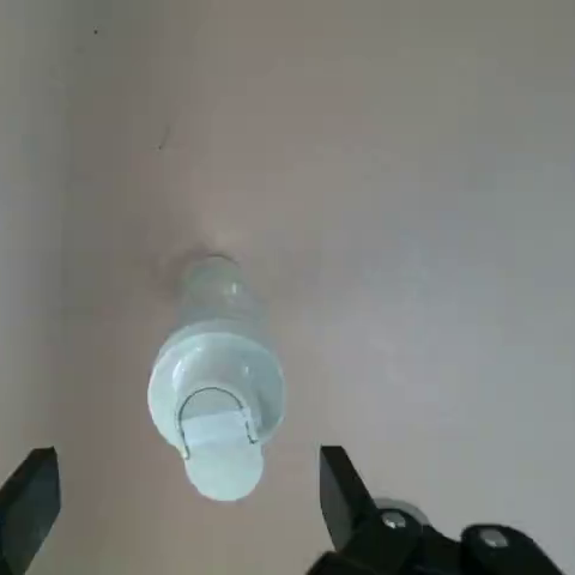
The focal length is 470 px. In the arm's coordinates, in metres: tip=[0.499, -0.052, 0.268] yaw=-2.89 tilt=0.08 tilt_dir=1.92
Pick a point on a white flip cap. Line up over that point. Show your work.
White flip cap: at (217, 410)
Where the gripper would land: (194, 433)
Gap right in the picture ≈ 0.008 m
Gap up in the picture ≈ 0.008 m
Picture right, in the arm's axes = (cos(yaw), sin(yaw)) = (cos(-2.89), sin(-2.89)) = (-0.969, -0.249)
Picture up, in the arm's axes = (-sin(yaw), cos(yaw)) = (0.249, -0.969)
Move = gap right · picture right + gap up · picture up = 0.008 · (-0.969, -0.249) + 0.008 · (0.249, -0.969) = (-0.006, -0.010) m
New position = tip + move = (0.499, -0.052) + (-0.006, -0.010) = (0.493, -0.062) m
Length of the move = √((-0.006)² + (-0.010)²) = 0.012 m
Lined up before the move (within 0.02 m)? 0.012 < 0.02, so yes
